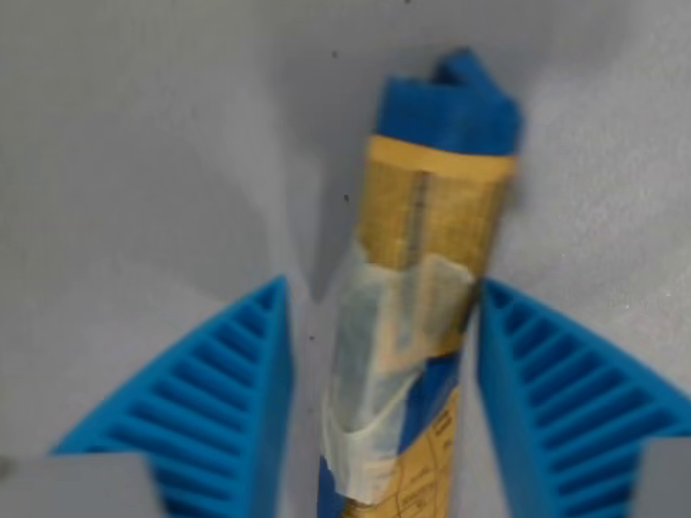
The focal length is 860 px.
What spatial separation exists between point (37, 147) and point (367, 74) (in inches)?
3.06

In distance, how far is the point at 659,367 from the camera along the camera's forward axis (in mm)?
218

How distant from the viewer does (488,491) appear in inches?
9.16

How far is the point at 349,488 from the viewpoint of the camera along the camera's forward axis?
190 mm

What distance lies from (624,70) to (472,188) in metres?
0.053

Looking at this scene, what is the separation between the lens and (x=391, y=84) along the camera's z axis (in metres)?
0.175

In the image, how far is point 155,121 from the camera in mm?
200

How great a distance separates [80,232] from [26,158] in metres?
0.021

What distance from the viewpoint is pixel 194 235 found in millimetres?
210

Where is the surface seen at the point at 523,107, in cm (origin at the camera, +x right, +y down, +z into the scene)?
(4.1, -3.4, 19.6)

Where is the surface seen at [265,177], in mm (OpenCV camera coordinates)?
(-19, -19, 204)

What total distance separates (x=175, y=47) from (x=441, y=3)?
0.194 ft

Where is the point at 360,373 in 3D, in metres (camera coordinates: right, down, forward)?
(0.003, 0.025, 0.188)

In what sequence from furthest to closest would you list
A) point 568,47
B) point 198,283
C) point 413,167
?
point 198,283
point 568,47
point 413,167

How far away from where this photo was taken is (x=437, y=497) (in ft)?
0.705

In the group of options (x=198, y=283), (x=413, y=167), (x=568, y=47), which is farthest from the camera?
(x=198, y=283)

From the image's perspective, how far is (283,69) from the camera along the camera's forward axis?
0.195 m

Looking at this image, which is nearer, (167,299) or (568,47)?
(568,47)

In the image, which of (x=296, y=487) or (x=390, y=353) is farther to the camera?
(x=296, y=487)

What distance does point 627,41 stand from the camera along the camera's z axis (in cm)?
18.9

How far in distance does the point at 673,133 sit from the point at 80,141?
0.136 metres

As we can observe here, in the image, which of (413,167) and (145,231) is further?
(145,231)
